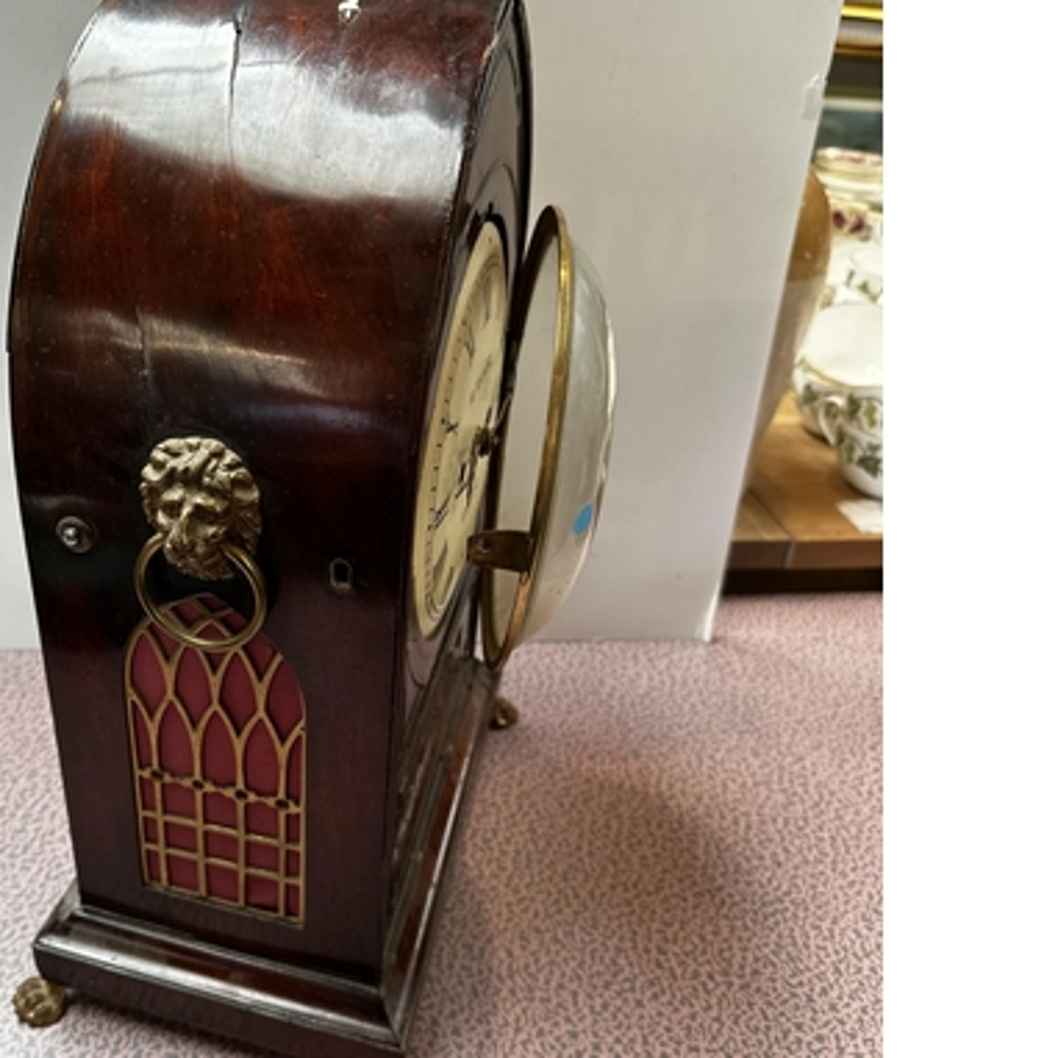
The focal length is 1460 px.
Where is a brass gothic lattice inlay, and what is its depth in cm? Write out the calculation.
Location: (217, 765)
Edge pixels: (187, 598), (248, 912)
Size in the image = sqrt((248 - 187)^2 + (912 - 598)^2) = 320 px
Real size: about 13.7 cm
Depth = focal length * real size / size in the image = 1460 * 13.7 / 320 = 62.5 cm
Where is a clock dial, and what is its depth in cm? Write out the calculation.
Location: (459, 431)
Edge pixels: (426, 634), (492, 226)
Size in the image = sqrt((492 - 426)^2 + (634 - 226)^2) = 413 px
Real size: about 17.1 cm
Depth = focal length * real size / size in the image = 1460 * 17.1 / 413 = 60.5 cm
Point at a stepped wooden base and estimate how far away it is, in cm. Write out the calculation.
Location: (273, 981)
Edge pixels: (62, 987), (440, 881)
Size in the image = sqrt((440 - 62)^2 + (987 - 881)^2) = 393 px
Real size: about 18.0 cm
Depth = focal length * real size / size in the image = 1460 * 18.0 / 393 = 66.9 cm
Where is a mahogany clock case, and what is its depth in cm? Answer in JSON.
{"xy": [317, 373], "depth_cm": 51.4}
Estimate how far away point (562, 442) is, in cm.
56.0
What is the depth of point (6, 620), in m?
0.953
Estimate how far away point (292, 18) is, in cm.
53.8
